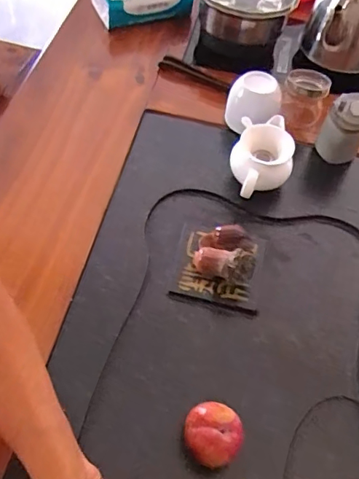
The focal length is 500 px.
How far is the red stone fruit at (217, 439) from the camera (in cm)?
46.6
